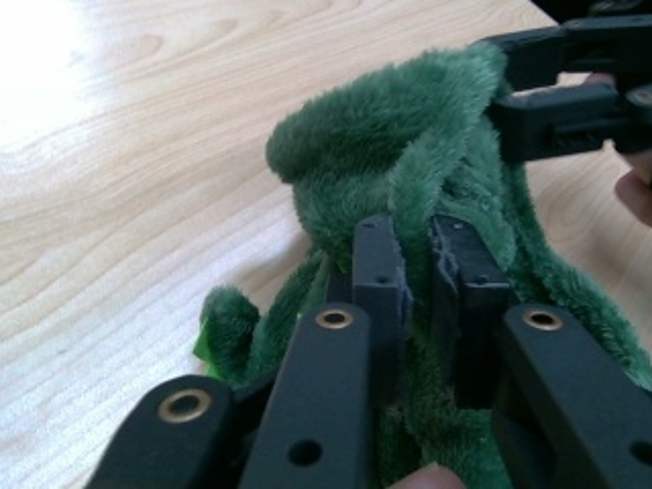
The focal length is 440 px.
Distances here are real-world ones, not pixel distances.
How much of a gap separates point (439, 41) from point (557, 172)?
0.450 feet

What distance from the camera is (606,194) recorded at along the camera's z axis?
0.29 metres

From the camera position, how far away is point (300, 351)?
2.52 inches

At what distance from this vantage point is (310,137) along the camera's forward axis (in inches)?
5.21

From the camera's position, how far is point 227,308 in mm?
156

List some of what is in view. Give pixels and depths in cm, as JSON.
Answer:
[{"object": "plush", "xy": [384, 143], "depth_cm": 11.4}]

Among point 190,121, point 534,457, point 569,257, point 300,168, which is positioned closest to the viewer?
point 534,457

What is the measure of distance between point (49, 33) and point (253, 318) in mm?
177

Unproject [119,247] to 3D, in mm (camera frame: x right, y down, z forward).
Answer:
(-78, 1, 176)

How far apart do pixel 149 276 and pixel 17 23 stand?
0.488 ft

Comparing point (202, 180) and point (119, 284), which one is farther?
point (202, 180)

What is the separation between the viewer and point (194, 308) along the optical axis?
0.561 feet

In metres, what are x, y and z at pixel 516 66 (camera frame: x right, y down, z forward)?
(0.081, -0.076, 0.181)

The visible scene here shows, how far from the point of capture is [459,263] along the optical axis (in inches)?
3.08

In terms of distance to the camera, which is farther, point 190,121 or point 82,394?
point 190,121

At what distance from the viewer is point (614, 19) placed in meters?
0.18

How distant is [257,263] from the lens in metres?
0.19

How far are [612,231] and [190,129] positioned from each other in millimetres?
262
